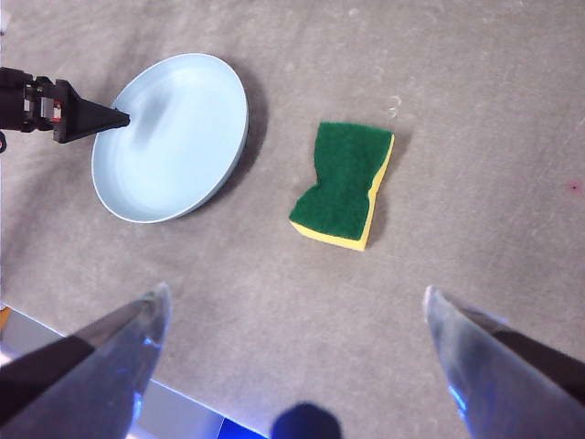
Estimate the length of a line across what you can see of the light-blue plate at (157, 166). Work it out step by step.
Physical span ~ 19.6 cm
Edges: (131, 221), (212, 57)
Span in pixels = sqrt((212 - 131)**2 + (221 - 57)**2) = 183 px
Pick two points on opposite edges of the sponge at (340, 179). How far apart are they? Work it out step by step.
Physical span ~ 10.3 cm
Edges: (324, 242), (356, 124)
Span in pixels = sqrt((356 - 324)**2 + (242 - 124)**2) = 122 px
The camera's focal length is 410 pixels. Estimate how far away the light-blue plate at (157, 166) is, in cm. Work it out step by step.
Depth = focal length * physical span / span in pixels = 410 * 19.6 / 183 = 43.9 cm
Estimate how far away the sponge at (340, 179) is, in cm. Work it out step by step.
Depth = focal length * physical span / span in pixels = 410 * 10.3 / 122 = 34.6 cm
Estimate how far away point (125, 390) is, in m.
0.081
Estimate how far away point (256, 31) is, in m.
0.474
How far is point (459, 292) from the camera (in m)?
0.314
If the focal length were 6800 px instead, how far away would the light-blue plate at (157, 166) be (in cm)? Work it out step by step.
Depth = focal length * physical span / span in pixels = 6800 * 19.6 / 183 = 728.3 cm
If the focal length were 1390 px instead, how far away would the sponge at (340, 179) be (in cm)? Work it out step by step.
Depth = focal length * physical span / span in pixels = 1390 * 10.3 / 122 = 117.4 cm
